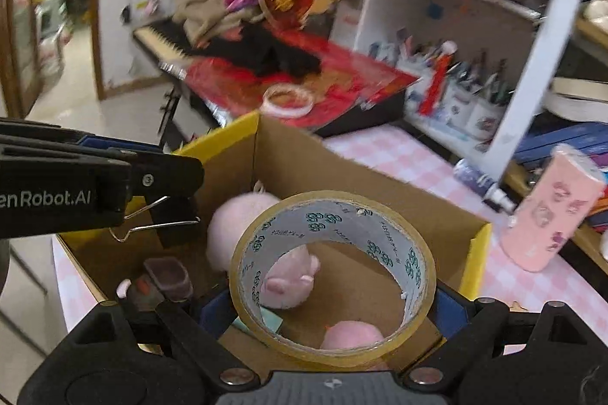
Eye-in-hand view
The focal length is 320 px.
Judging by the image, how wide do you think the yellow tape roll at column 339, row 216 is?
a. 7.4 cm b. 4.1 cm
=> a
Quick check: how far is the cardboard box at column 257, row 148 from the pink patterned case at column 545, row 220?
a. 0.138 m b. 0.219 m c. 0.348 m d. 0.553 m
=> c
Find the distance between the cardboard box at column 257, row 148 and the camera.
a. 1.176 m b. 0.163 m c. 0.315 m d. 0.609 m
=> c
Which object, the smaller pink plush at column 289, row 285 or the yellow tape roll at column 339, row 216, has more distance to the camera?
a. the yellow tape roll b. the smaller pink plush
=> b
